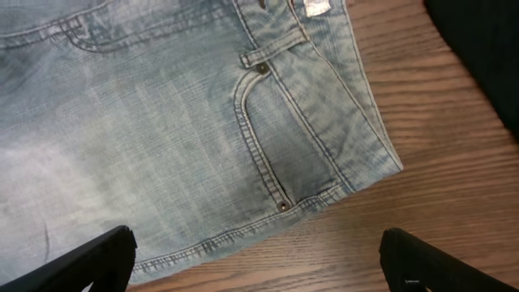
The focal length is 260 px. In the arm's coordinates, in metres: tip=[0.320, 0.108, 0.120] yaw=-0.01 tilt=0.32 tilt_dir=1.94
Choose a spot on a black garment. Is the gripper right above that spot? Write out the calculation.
Black garment: at (476, 23)
Going straight down, the gripper lands at: (276, 167)
Offset right in the image ≈ 0.139 m
Offset up in the image ≈ 0.108 m
Image right, in the arm's axes = (cos(yaw), sin(yaw)) = (cos(-0.01), sin(-0.01)) = (1.000, -0.010)
Image up, in the arm's axes = (-sin(yaw), cos(yaw)) = (0.010, 1.000)
Move = offset right * image right + offset up * image up = 0.139 * (1.000, -0.010) + 0.108 * (0.010, 1.000) = (0.140, 0.107) m
Target = tip + move = (0.320, 0.108) + (0.140, 0.107) = (0.460, 0.215) m
Distance to move = sqrt(0.140^2 + 0.107^2) = 0.176 m
Lined up (within 0.02 m)? 0.176 >= 0.02, so no
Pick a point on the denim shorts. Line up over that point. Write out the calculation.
Denim shorts: at (191, 126)
Going straight down, the gripper lands at: (276, 167)
Offset right in the image ≈ -0.074 m
Offset up in the image ≈ 0.033 m
Image right, in the arm's axes = (cos(yaw), sin(yaw)) = (cos(-0.01), sin(-0.01)) = (1.000, -0.010)
Image up, in the arm's axes = (-sin(yaw), cos(yaw)) = (0.010, 1.000)
Move = offset right * image right + offset up * image up = -0.074 * (1.000, -0.010) + 0.033 * (0.010, 1.000) = (-0.074, 0.034) m
Target = tip + move = (0.320, 0.108) + (-0.074, 0.034) = (0.246, 0.142) m
Distance to move = sqrt((-0.074)^2 + 0.034^2) = 0.081 m
Already lined up (within 0.02 m)? 0.081 >= 0.02, so no
